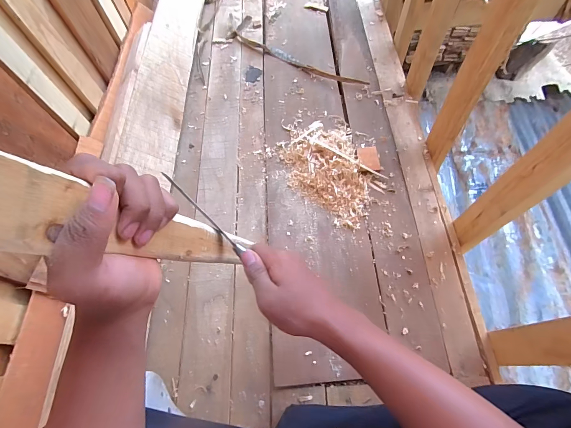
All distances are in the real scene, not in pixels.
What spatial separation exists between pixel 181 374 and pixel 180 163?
437mm

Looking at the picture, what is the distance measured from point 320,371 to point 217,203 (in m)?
0.38

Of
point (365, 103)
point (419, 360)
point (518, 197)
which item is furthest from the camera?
point (365, 103)

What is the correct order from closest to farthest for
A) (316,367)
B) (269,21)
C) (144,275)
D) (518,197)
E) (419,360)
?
(144,275) < (419,360) < (518,197) < (316,367) < (269,21)

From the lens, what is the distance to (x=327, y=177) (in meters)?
0.63

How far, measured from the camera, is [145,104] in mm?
687

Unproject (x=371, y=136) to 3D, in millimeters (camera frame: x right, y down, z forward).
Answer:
(197, -177, 695)

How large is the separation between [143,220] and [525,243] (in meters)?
1.21

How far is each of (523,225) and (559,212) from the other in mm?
229

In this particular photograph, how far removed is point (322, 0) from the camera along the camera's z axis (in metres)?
0.96

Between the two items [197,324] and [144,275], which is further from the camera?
[197,324]

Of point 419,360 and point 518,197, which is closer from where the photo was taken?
point 419,360

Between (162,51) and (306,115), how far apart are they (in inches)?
15.93

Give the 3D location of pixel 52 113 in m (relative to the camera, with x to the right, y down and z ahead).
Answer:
(-0.412, -0.178, 0.535)

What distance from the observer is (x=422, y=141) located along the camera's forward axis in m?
0.69

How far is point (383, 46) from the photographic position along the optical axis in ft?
2.78

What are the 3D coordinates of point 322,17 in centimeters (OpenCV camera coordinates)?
(11.4, -59.7, 91.9)

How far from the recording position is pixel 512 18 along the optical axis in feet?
1.36

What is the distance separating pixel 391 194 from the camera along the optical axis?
0.63 m

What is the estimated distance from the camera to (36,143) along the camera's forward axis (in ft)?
1.63

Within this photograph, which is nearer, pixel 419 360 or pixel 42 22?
pixel 419 360

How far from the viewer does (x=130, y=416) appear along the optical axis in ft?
0.80

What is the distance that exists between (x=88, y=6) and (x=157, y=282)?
73.9 cm
